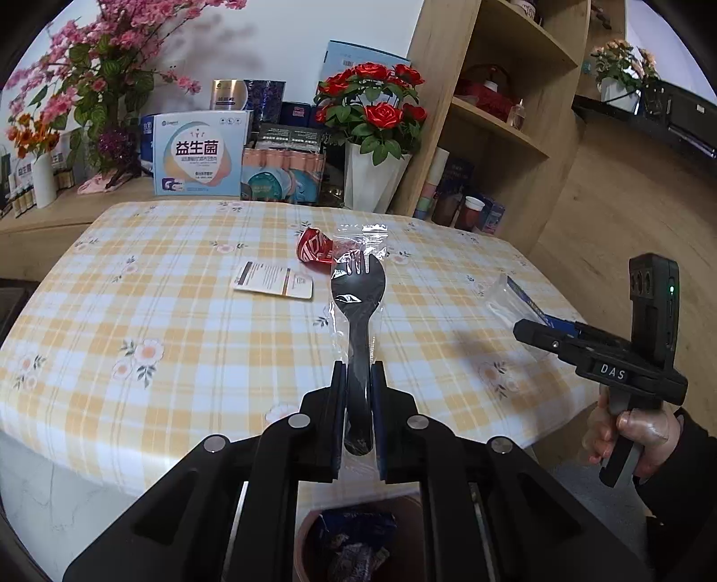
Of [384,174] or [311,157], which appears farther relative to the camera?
[384,174]

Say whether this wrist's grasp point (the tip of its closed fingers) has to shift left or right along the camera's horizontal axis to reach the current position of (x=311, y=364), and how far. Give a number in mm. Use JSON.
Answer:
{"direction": "left", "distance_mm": 49}

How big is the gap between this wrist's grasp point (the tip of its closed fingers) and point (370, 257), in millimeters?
62

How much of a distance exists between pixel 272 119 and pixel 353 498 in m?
0.86

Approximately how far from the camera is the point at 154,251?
36.9 centimetres

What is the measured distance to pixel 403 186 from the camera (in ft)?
2.38

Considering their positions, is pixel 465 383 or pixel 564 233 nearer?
pixel 465 383

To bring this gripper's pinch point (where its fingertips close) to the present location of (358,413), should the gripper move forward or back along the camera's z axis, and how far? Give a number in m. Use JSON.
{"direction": "back", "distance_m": 0.021}

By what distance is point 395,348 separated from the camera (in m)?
0.34

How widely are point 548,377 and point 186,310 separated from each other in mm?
546

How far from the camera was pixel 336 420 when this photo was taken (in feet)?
0.28

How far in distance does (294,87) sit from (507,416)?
41.01 inches

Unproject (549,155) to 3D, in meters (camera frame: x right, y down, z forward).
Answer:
(0.623, -0.458, 0.639)

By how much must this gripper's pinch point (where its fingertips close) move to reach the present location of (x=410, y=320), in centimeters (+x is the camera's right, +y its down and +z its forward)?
(7.8, -0.2, 26.1)

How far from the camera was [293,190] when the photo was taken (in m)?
0.62

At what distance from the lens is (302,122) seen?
719 mm

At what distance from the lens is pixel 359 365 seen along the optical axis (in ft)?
0.40

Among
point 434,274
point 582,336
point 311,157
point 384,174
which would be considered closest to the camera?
point 582,336

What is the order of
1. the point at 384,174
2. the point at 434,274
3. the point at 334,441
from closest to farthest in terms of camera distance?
the point at 334,441
the point at 434,274
the point at 384,174

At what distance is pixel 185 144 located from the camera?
21.04 inches

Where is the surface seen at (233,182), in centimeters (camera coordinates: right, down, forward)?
(-32.8, -30.7, 64.0)

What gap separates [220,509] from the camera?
4.8cm

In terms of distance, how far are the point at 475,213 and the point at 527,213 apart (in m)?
0.20

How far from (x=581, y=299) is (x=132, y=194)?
142.9 centimetres

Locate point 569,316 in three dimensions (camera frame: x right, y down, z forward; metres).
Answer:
(0.547, 0.049, 0.552)

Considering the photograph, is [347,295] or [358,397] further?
[347,295]

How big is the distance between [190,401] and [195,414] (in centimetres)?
1.5
